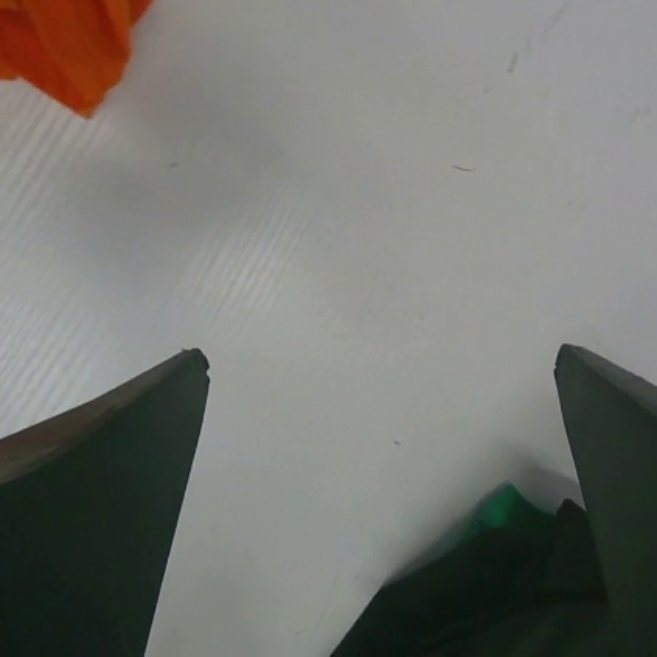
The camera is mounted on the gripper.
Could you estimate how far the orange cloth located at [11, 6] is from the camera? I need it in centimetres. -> approx. 21.5 cm
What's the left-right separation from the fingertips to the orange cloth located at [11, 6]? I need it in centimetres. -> 13.3 cm to the left
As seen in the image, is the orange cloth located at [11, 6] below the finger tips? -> no
